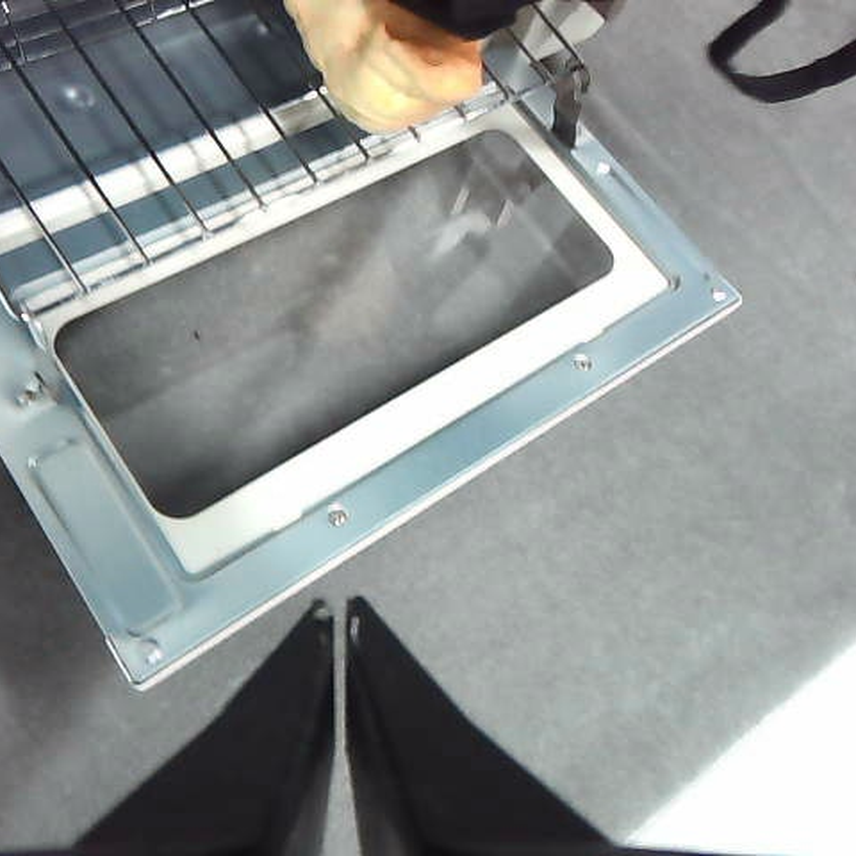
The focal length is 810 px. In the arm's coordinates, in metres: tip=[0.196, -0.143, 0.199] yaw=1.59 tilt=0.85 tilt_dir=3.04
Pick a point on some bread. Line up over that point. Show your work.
Bread: at (382, 63)
Where the gripper would land: (276, 735)
Error right in the image ≈ 0.024 m
Error up in the image ≈ 0.210 m
Image right, in the arm's axes = (cos(yaw), sin(yaw)) = (cos(1.59), sin(1.59)) = (-0.019, 1.000)
Image up, in the arm's axes = (-sin(yaw), cos(yaw)) = (-1.000, -0.019)
Move = error right · image right + error up · image up = 0.024 · (-0.019, 1.000) + 0.210 · (-1.000, -0.019) = (-0.210, 0.020) m
Goal = tip + move = (0.196, -0.143) + (-0.210, 0.020) = (-0.014, -0.123) m
Distance to move = √((-0.210)² + 0.020²) = 0.211 m
Lined up before the move (within 0.02 m)? 0.211 ≥ 0.02, so no
